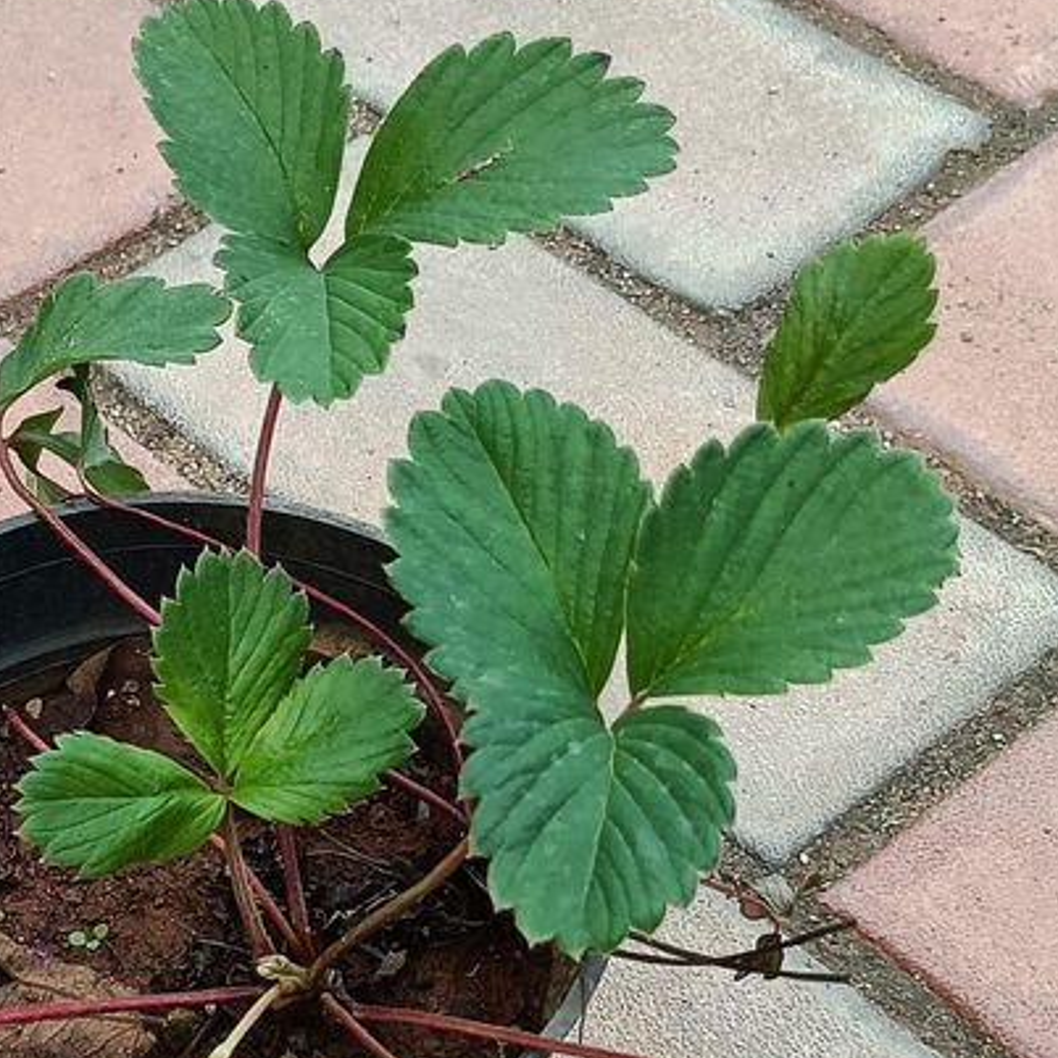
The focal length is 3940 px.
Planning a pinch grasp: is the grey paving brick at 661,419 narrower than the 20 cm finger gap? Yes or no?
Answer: yes
